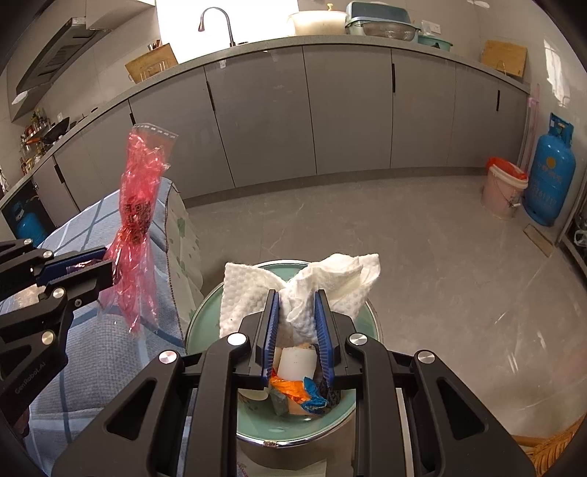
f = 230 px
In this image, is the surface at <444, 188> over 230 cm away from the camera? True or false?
false
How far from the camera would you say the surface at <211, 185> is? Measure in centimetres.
111.2 cm
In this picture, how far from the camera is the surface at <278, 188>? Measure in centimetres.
116.5 cm
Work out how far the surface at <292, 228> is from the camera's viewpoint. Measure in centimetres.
96.1 cm
